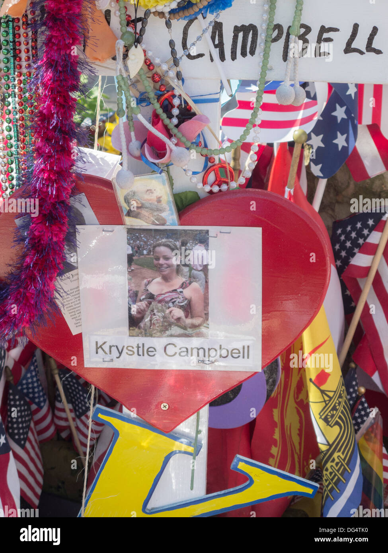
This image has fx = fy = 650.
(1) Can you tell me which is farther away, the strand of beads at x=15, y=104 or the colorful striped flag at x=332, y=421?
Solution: the colorful striped flag
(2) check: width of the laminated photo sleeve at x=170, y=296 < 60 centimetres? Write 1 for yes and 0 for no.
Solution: 1
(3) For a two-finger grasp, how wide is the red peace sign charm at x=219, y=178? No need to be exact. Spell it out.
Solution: five centimetres
